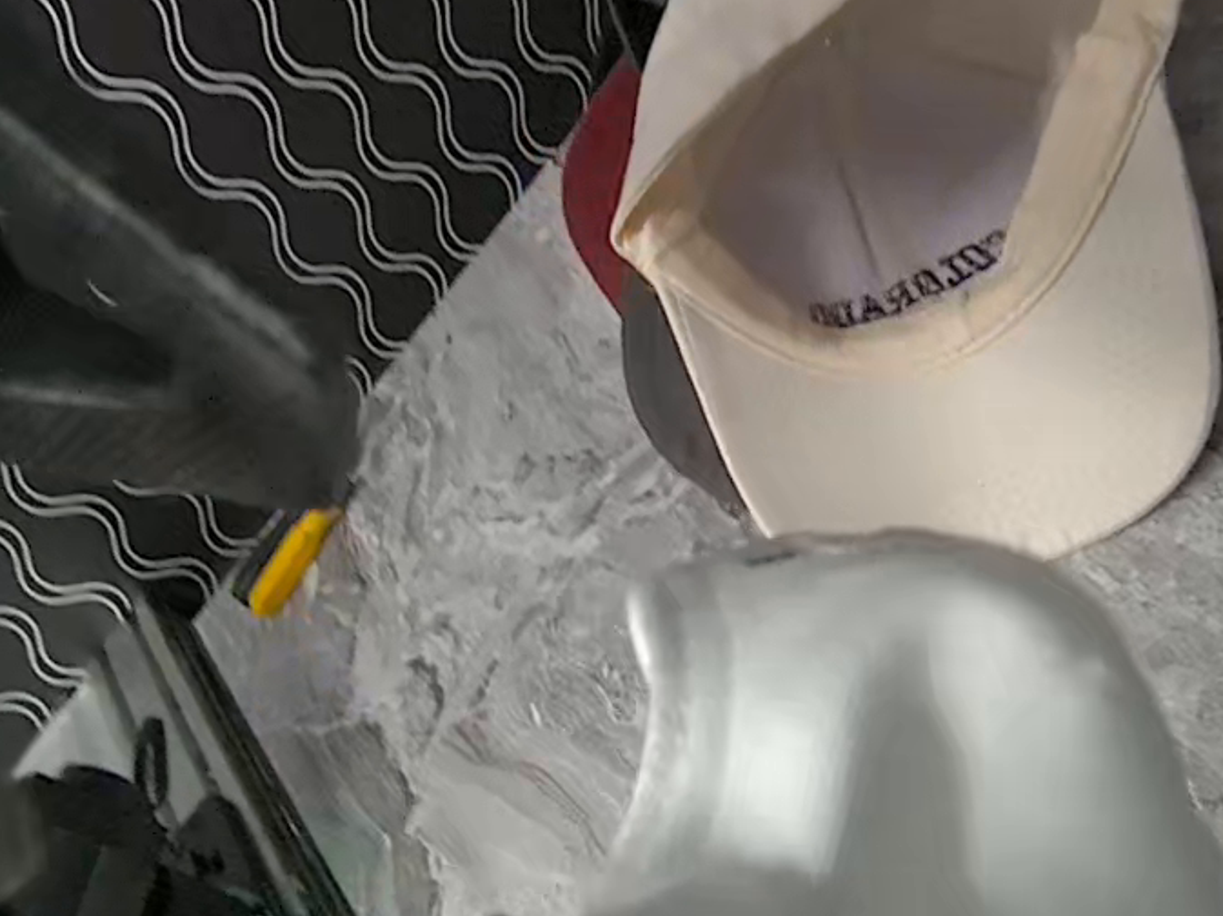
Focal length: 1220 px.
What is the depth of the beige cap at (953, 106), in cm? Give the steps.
Physical size ~ 18.2 cm
Edges: (658, 35), (1182, 162)
Apparent size = sqrt((1182 - 658)**2 + (162 - 35)**2) = 539 px
Depth = focal length * physical size / apparent size = 1220 * 18.2 / 539 = 41.2 cm
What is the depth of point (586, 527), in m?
0.584
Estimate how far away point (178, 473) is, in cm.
9.8
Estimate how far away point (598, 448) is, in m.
0.606
